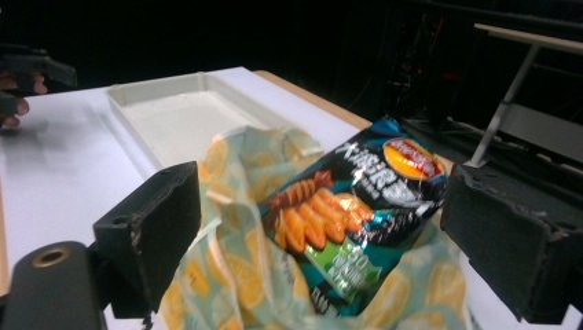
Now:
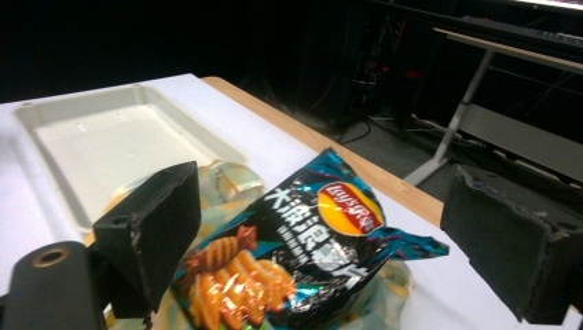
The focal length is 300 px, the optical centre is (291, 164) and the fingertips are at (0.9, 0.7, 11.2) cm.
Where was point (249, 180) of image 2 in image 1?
[311, 146]
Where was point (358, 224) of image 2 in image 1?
[421, 169]
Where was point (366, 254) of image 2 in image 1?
[429, 193]
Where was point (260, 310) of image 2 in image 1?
[341, 230]
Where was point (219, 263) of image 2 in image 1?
[300, 199]
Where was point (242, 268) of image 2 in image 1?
[322, 201]
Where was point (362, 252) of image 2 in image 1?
[426, 191]
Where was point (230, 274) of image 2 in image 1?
[311, 206]
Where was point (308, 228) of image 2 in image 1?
[378, 171]
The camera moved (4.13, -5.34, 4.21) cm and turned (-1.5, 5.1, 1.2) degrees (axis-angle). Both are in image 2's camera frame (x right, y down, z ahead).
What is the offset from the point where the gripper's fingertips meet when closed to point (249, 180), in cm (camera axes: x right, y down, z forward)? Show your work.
Same point in image 1: (311, 146)
Lens distortion: small
With the camera's turn undone = (311, 146) rotated by (1.5, -5.1, -1.2) degrees = (284, 138)
Parallax in y = 138 - 180 = -42 px
Pixels from centre = 138 - 164 = -26 px
Depth = (focal length * move down - pixels from centre * move ahead) / parallax = (300 * (-5.34) - (-26) * 4.21) / (-42) = (-1602 - (-109.46)) / (-42) = -1492.54 / (-42) = 35.5 cm
Right of the camera = (x - centre x) * depth / focal length = (249 - 291) * 35.5 / 300 = -5.0 cm
Down from the camera = (y - centre y) * depth / focal length = (180 - 164) * 35.5 / 300 = 1.9 cm
From the fingertips = (right, down, depth) - fingertips = (-5.0, 1.9, 35.5) - (0.9, 0.7, 11.2) = (-5.9, 1.2, 24.3) cm
Is that point where the fingertips would close? no
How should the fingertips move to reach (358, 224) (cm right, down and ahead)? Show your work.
Same point in image 1: (421, 169)
Lens distortion: small
With the camera's turn undone = (421, 169) rotated by (1.5, -5.1, -1.2) degrees = (390, 159)
Parallax in y = 159 - 224 = -65 px
Pixels from centre = 159 - 164 = -5 px
Depth = (focal length * move down - pixels from centre * move ahead) / parallax = (300 * (-5.34) - (-5) * 4.21) / (-65) = (-1602 - (-21.05)) / (-65) = -1580.95 / (-65) = 24.3 cm
Right of the camera = (x - centre x) * depth / focal length = (358 - 291) * 24.3 / 300 = 5.4 cm
Down from the camera = (y - centre y) * depth / focal length = (224 - 164) * 24.3 / 300 = 4.9 cm
From the fingertips = (right, down, depth) - fingertips = (5.4, 4.9, 24.3) - (0.9, 0.7, 11.2) = (4.5, 4.2, 13.1) cm
Is that point where the fingertips would close? no
